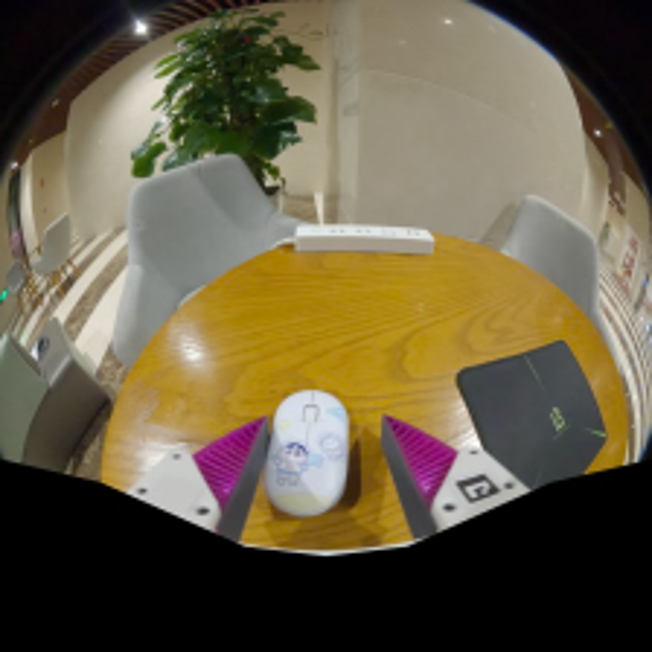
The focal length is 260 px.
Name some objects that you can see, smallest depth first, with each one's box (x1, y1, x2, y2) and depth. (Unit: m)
white power strip: [294, 224, 434, 253], 0.390 m
gray chair: [114, 154, 303, 367], 0.764 m

